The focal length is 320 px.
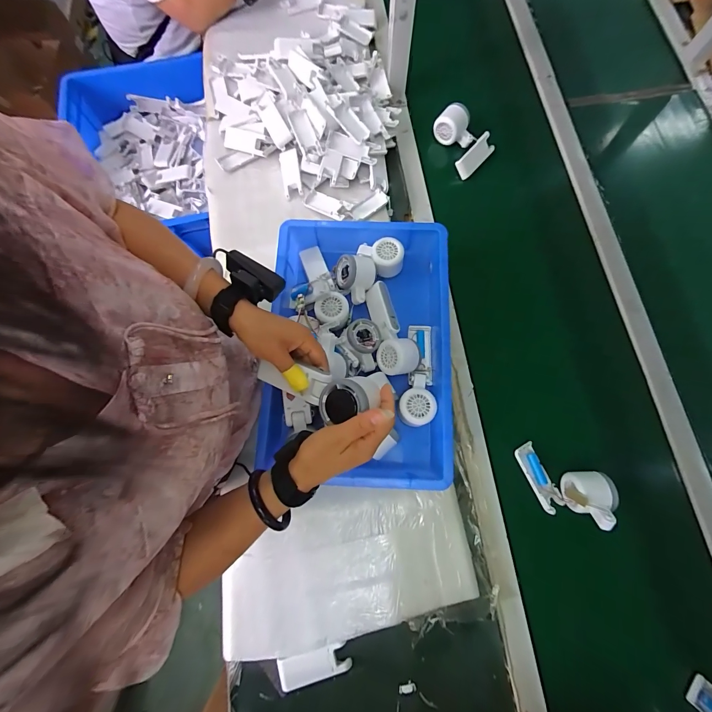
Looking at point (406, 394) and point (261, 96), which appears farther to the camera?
point (261, 96)

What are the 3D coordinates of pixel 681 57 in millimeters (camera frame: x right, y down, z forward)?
(766, -701, 763)

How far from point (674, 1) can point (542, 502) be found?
125.8cm

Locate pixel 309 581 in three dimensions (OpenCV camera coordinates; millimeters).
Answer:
(-69, 335, 482)

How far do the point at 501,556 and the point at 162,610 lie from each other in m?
0.456

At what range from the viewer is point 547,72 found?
29.34 inches

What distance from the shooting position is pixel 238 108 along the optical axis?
2.273 ft

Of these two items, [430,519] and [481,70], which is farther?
[481,70]

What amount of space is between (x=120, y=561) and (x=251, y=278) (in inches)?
11.01

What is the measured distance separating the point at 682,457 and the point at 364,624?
0.577 metres

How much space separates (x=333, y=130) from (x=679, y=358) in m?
0.790

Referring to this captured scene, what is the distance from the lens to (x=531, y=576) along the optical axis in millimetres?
585

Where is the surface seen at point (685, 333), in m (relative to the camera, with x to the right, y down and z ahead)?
(0.616, -0.043, 0.607)

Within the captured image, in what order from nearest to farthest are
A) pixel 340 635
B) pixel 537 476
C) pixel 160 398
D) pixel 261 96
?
pixel 160 398, pixel 340 635, pixel 537 476, pixel 261 96

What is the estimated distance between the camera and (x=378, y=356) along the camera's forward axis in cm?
52.9

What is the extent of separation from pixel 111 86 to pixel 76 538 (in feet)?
3.875

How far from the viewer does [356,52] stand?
722mm

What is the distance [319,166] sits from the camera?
0.643m

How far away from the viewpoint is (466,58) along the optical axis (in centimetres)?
78.3

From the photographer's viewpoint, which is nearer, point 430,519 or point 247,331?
point 247,331

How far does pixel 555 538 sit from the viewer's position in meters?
0.623

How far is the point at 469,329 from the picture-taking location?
0.819 m

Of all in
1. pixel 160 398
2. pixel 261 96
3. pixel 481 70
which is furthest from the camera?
pixel 481 70
